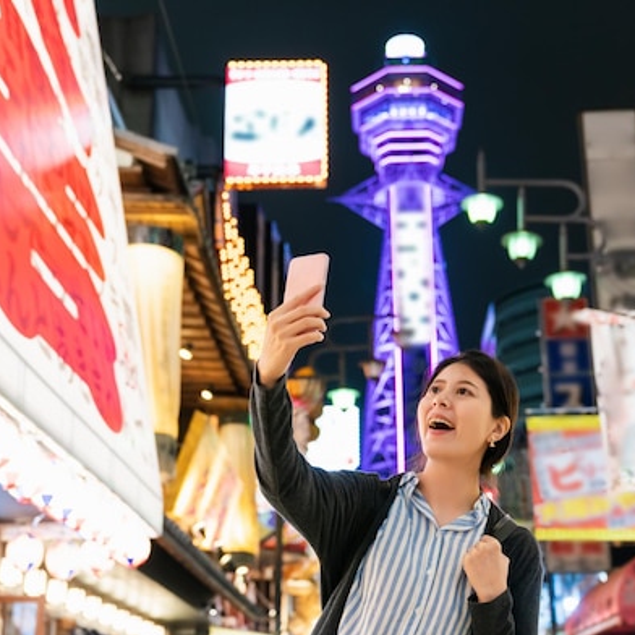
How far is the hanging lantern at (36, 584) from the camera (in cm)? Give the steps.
Endpoints: (35, 568), (35, 597)
Physical span ≈ 32.7 cm
Span in the image = 597 - 568 = 29 px
Focal length ≈ 1070 px
Depth = focal length · physical span / span in the image = 1070 · 32.7 / 29 = 1206.5 cm
